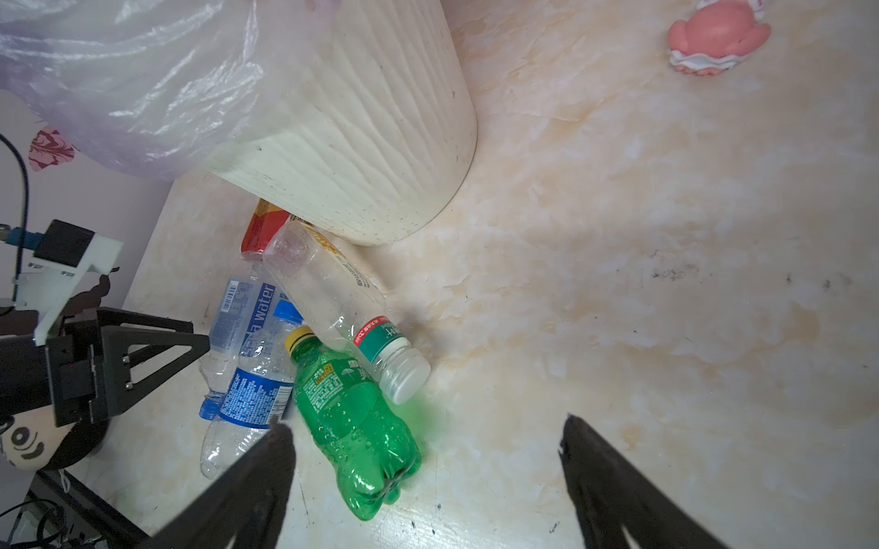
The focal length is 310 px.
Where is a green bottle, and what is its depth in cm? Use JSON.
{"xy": [364, 439], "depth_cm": 22.9}
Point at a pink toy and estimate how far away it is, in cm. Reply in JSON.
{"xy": [712, 40], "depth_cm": 23.0}
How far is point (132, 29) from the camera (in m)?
0.110
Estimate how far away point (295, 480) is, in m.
0.300
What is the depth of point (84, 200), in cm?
59.4
